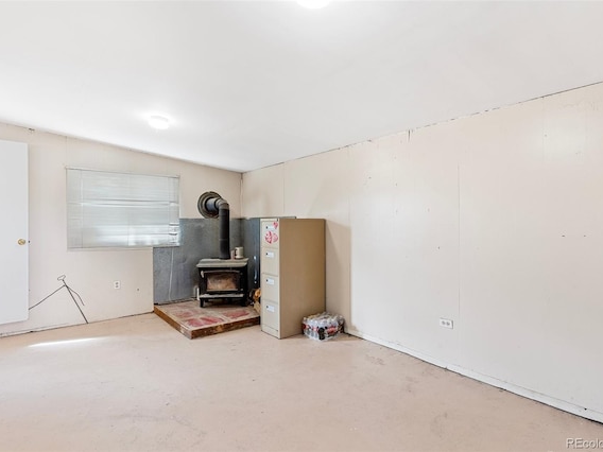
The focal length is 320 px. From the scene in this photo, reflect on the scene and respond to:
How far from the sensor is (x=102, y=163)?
4.37 metres

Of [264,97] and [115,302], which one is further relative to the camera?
[115,302]

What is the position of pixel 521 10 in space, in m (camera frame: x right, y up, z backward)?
(1.01, 1.00, -1.49)

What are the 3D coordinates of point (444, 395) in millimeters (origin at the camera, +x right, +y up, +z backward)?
(1067, -1269, -2400)

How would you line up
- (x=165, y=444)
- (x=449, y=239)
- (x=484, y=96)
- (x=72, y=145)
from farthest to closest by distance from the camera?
(x=72, y=145)
(x=449, y=239)
(x=484, y=96)
(x=165, y=444)

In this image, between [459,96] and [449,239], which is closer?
[459,96]

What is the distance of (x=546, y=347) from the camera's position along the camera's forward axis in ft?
7.48

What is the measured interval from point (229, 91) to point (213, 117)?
24.8 inches

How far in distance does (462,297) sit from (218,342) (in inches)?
99.2

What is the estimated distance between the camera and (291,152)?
162 inches

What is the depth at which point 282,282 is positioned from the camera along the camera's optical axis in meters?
3.67

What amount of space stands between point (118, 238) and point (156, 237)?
51cm

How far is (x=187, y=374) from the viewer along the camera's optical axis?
9.00ft

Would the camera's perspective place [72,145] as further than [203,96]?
Yes

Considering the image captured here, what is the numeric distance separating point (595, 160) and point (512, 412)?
1752 millimetres

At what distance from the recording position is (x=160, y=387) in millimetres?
2506

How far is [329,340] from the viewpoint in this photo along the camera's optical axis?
139 inches

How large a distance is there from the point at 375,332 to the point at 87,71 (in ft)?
11.5

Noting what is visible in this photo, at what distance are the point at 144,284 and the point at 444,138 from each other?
4.38 metres

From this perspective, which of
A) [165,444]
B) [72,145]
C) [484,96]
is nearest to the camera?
[165,444]

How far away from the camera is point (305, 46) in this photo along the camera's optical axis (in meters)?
1.84

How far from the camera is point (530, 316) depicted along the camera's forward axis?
2.36 metres

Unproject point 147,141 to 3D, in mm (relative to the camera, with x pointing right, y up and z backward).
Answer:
(-2007, 1095, -4072)
